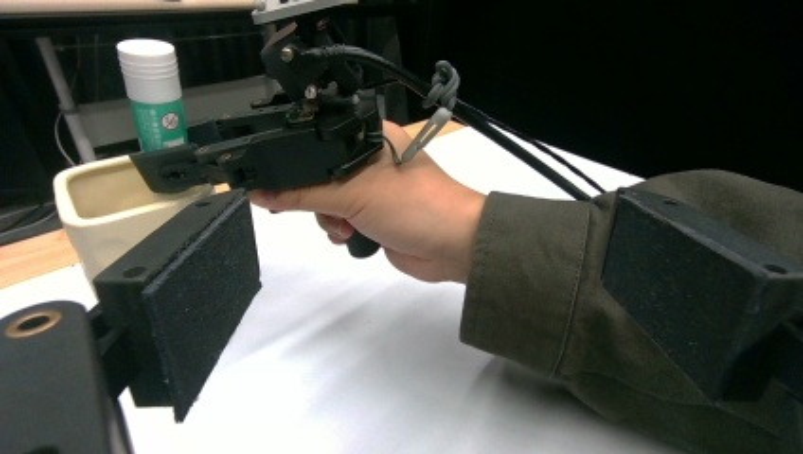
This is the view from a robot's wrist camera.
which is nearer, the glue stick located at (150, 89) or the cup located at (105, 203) It's the glue stick.
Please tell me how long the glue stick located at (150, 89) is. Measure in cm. Estimated 5.8 cm.
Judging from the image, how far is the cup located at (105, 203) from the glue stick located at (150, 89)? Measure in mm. Estimated: 115 mm.
